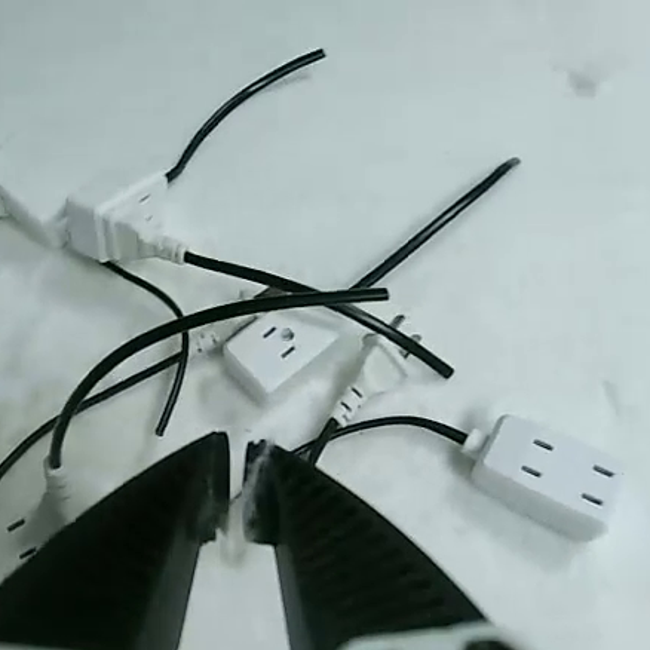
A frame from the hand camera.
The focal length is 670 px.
Prompt: How wide is the white multi-socket block seen at <543, 472> from the gripper's point of view? In cm, please. Return JSON.
Response: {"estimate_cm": 3.2}

Prompt: Give the depth of the loose white two-prong plug seen at <383, 358> relative to the camera. In cm, please. Return JSON.
Response: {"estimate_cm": 26.3}

Prompt: Could you work out the distance between the loose white two-prong plug seen at <383, 358> and the square white outlet seen at <275, 353>? In cm, please. Return JSON.
Response: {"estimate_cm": 4.2}

